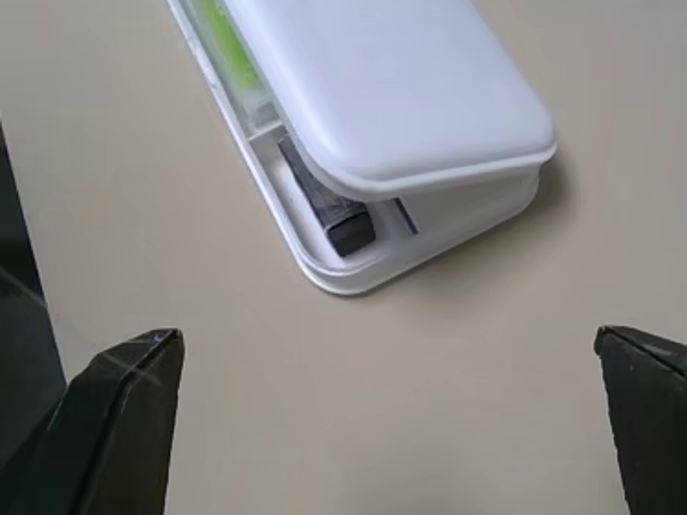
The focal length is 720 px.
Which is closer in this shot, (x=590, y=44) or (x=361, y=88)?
(x=361, y=88)

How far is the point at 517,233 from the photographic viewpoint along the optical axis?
0.792 feet

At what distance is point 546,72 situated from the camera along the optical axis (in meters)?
0.261

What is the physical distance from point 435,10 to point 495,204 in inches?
2.67

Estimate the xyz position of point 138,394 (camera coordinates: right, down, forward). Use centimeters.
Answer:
(-2.8, 1.9, 9.7)

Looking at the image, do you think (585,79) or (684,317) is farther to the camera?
(585,79)

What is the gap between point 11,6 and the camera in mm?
295

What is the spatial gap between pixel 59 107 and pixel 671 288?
0.225 meters

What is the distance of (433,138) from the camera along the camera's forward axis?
212 mm

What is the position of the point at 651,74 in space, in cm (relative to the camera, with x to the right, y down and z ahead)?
(10.7, -6.4, 25.7)

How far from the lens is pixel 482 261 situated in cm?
23.9

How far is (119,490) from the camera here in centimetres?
8.7

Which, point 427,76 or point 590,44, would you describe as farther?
point 590,44

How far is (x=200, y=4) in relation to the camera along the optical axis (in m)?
0.279

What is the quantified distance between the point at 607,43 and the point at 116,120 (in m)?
0.180

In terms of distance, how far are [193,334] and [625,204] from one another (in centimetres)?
14.9

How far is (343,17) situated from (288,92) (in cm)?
3.8

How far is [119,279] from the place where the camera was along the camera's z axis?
0.246 m

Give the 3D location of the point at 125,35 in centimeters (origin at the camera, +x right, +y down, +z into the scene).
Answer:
(-8.4, -8.5, 28.5)

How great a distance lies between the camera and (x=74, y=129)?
27.0cm

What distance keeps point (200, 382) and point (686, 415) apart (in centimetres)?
16.5
